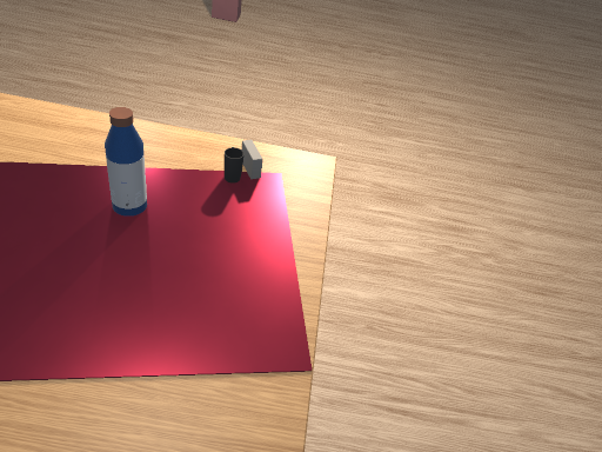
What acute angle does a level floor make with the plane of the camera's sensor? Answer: 48 deg
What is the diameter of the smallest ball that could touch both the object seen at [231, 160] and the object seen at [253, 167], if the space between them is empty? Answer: 1.4 cm
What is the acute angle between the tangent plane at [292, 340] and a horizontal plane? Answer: 0 deg
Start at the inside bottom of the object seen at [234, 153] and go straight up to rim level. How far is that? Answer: 4.7 cm
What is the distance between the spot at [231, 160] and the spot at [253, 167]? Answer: 4.7 cm
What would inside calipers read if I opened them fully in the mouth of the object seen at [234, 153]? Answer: 2.9 cm
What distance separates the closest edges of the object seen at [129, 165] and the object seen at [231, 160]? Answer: 13.5 cm
